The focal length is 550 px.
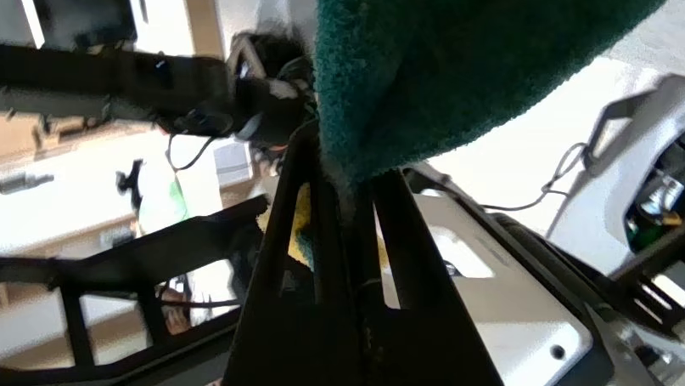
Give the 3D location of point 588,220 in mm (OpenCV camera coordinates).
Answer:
(486, 54, 1149)

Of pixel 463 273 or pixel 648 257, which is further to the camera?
pixel 648 257

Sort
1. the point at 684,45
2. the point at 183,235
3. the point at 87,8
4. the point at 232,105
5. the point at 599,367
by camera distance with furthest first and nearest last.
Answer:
the point at 87,8, the point at 232,105, the point at 599,367, the point at 183,235, the point at 684,45

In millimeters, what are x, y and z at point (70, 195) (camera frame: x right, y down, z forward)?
(-1642, 17, 3154)

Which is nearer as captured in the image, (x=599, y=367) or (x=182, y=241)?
(x=182, y=241)

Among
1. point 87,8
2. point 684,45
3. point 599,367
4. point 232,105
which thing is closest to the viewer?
point 684,45

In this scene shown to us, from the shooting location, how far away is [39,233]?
3.080 m

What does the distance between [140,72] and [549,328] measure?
1.444ft

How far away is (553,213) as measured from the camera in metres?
1.260

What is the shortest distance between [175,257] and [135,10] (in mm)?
1232

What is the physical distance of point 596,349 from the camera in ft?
1.480

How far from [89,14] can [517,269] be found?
125.9 cm

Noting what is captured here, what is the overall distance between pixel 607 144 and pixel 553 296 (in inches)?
27.54

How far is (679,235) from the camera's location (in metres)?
0.923

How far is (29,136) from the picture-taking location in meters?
2.958

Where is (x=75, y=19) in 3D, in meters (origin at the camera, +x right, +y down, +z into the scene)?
(-0.680, -0.438, 1.304)

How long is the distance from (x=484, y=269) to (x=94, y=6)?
4.112 feet

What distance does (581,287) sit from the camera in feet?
1.917

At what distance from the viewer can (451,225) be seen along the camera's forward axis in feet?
1.654

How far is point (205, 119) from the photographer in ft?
1.950

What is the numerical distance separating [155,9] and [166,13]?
0.073 meters

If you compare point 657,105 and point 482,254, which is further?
point 657,105

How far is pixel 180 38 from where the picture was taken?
1241mm
